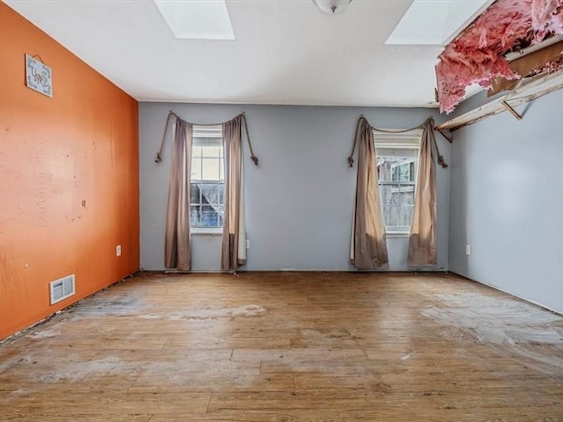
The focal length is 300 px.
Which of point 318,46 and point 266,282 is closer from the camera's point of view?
point 318,46

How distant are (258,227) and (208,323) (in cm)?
186

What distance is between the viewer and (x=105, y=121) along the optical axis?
10.7 ft

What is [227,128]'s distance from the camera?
13.2 feet

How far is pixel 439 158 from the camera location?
416 cm

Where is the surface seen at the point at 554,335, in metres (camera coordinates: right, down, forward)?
(1.99, 0.90, 2.18)

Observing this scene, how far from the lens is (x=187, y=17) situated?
2346mm

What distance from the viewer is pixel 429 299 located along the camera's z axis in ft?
9.87

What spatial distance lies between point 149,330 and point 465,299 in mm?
2939

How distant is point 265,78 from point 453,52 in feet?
5.74

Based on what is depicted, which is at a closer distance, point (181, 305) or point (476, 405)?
point (476, 405)

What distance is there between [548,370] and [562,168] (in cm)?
177

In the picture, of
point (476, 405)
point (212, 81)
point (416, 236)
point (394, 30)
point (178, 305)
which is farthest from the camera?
point (416, 236)

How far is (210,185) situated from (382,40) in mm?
2711

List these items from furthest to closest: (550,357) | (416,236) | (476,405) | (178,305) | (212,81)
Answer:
1. (416,236)
2. (212,81)
3. (178,305)
4. (550,357)
5. (476,405)

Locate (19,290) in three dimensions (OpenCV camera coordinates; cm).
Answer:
(-187, 57, 214)

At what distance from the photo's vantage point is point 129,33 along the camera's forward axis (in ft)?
7.70

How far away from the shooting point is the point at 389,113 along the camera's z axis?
4.16m

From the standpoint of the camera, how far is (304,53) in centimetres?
265

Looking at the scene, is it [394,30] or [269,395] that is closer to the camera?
[269,395]

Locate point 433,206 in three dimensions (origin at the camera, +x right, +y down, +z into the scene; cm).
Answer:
(207, -6, 407)

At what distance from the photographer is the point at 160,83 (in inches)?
133

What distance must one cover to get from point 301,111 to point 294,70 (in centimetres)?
112
